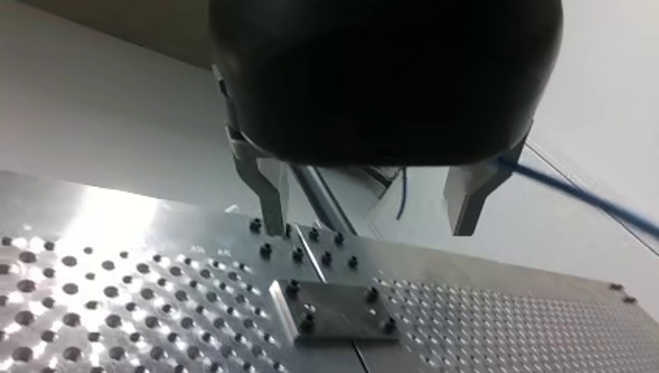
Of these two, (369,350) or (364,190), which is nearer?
(369,350)

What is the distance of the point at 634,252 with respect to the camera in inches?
49.41

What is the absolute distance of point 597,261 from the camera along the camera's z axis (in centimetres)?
132.3

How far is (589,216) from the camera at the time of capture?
135.9 centimetres

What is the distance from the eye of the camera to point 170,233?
0.32 meters

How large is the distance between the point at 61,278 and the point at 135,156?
4.826 ft

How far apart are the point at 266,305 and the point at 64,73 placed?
6.005 feet

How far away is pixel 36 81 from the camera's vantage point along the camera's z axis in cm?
163.5

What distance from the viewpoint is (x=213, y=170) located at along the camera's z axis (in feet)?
5.94

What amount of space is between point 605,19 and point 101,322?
6.157ft

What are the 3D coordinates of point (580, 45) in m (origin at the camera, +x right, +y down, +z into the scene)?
(0.876, -0.554, 1.690)

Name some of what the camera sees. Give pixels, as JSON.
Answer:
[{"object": "cable", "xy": [574, 193]}]

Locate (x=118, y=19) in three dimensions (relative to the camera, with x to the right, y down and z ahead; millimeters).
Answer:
(-1019, -859, 2238)

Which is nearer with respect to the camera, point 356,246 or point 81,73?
point 356,246

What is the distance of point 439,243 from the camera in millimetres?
1761

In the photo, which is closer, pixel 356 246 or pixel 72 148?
pixel 356 246

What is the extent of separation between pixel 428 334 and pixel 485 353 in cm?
6.7

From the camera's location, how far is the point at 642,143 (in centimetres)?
149.1
